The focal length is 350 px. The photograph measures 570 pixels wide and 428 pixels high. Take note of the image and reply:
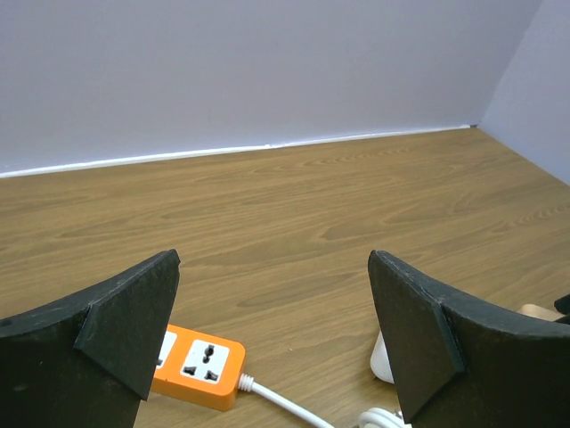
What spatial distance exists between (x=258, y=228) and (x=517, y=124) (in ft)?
2.231

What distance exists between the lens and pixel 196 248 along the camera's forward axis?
0.435 metres

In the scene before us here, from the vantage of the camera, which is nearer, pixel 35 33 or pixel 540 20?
pixel 35 33

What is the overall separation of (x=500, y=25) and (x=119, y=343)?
2.876 ft

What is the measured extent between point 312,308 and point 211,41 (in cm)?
40.3

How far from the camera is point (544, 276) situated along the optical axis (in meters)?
0.473

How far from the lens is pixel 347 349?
0.358m

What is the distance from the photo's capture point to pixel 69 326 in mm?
77

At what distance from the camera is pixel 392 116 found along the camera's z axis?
29.13 inches

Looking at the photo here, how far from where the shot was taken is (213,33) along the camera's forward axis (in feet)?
1.645

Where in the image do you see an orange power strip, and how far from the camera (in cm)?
[191,361], 29.6 cm

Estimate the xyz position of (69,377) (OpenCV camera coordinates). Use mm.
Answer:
(-48, 35, 76)

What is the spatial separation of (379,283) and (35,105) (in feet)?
1.768

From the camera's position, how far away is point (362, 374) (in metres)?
0.339

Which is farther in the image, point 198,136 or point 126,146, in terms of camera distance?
point 198,136

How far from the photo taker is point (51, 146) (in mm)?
513

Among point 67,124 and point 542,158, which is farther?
point 542,158

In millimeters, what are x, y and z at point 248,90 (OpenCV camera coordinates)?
(-66, -214, 579)
